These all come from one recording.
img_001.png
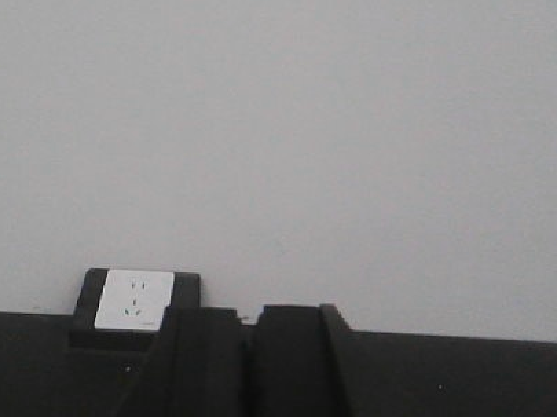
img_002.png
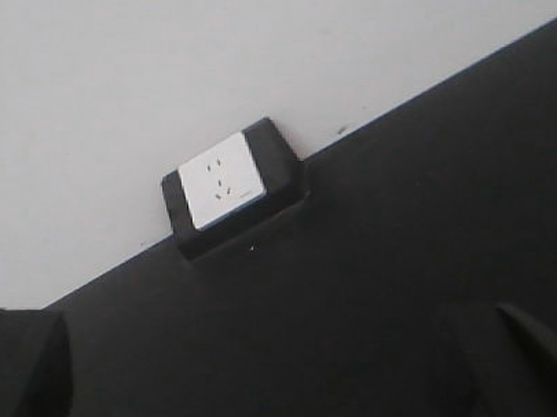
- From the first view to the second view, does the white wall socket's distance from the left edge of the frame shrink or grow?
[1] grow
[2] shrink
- 1
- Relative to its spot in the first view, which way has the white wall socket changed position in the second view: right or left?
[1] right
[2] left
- 1
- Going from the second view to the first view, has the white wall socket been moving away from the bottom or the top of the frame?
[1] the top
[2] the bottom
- 1
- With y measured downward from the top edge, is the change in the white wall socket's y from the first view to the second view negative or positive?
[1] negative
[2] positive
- 1
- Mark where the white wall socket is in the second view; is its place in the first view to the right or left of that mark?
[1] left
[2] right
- 1
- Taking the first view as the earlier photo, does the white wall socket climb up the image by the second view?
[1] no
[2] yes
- 2
